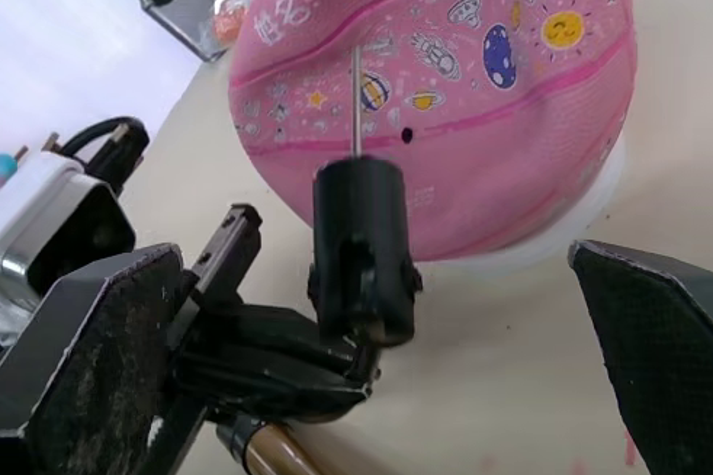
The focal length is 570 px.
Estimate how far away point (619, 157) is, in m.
0.255
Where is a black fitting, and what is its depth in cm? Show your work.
Location: (362, 252)
Edges: (365, 156), (365, 334)
Span in pixels = 334 - 156 = 178 px
Physical span ≈ 3.6 cm
Distance from the camera = focal length * physical span / span in pixels = 570 * 3.6 / 178 = 11.5 cm
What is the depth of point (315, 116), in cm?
26.8
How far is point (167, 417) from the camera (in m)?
0.214
